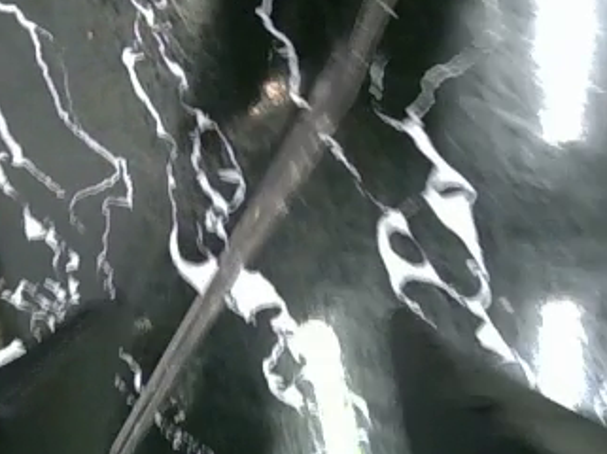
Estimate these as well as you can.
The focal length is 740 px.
Question: I want to know how far the spot at <479, 118> is from the camera.
Answer: 0.165 m

Question: So how far away from us is the spot at <492, 396> in this picture?
Answer: 0.098 m

Question: The spot at <299, 282> — depth?
Answer: 0.196 m

